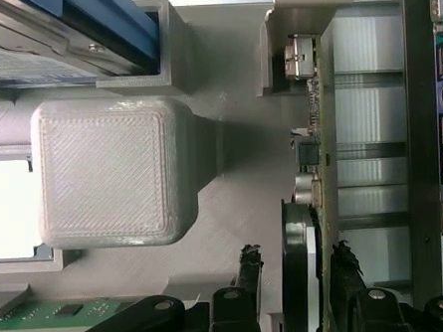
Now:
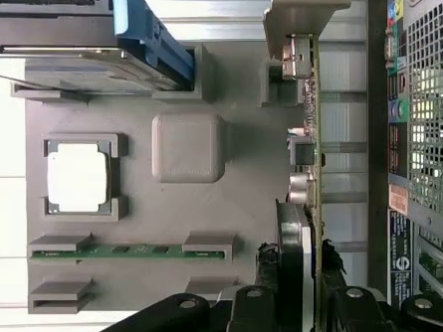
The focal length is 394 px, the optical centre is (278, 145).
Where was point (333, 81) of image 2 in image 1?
[355, 58]
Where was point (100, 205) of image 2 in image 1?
[36, 247]
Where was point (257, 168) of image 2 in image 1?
[257, 183]
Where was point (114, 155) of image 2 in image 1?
hidden
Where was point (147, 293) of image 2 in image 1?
out of view
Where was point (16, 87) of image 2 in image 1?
out of view
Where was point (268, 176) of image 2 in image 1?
[272, 194]
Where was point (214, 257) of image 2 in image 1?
hidden
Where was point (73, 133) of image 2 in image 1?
out of view
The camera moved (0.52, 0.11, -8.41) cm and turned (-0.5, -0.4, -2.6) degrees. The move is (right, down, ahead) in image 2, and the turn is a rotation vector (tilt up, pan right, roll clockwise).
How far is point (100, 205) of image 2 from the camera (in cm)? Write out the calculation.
Same point in image 1: (36, 247)
Lens distortion: small
Corrected for the turn = (36, 247) rotated by (0.5, 0.4, 2.6) degrees = (36, 232)
Parallax in x = 36 - 100 = -64 px
Pixels from centre = 36 - 278 = -242 px
Depth = (focal length * move right - pixels from centre * move ahead) / parallax = (394 * 0.52 - (-242) * (-8.41)) / (-64) = (204.88 - 2035.22) / (-64) = -1830.34 / (-64) = 28.6 cm
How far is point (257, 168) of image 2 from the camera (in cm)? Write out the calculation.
Same point in image 1: (257, 183)
Lens distortion: small
Corrected for the turn = (257, 183) rotated by (0.5, 0.4, 2.6) degrees = (258, 179)
Parallax in y = 179 - 168 = 11 px
Pixels from centre = 179 - 145 = 34 px
Depth = (focal length * move down - pixels from centre * move ahead) / parallax = (394 * 0.11 - 34 * (-8.41)) / 11 = (43.34 - (-285.94)) / 11 = 329.28 / 11 = 29.9 cm
